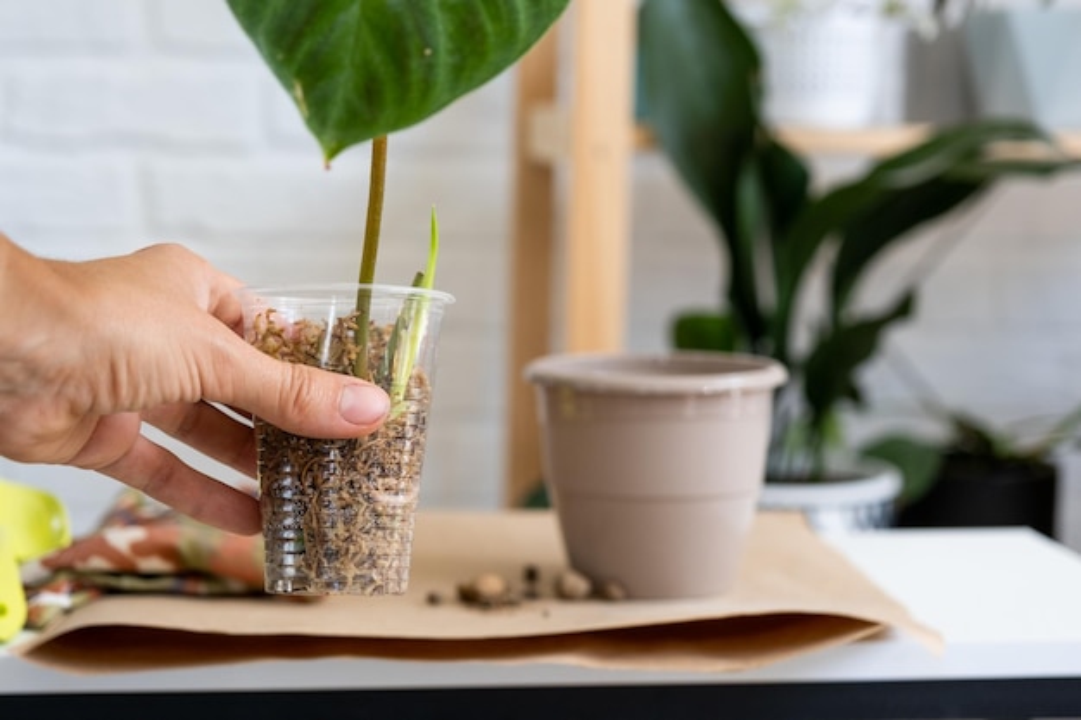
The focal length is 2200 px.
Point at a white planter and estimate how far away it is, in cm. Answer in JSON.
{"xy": [841, 498], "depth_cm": 146.3}
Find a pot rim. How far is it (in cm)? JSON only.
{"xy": [658, 372], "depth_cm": 112.5}
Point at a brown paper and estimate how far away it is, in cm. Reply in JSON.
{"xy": [541, 629], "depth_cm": 96.2}
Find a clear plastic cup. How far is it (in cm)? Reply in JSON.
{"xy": [346, 479], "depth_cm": 79.9}
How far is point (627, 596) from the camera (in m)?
1.048
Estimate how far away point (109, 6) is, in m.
1.737
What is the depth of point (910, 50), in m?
1.768
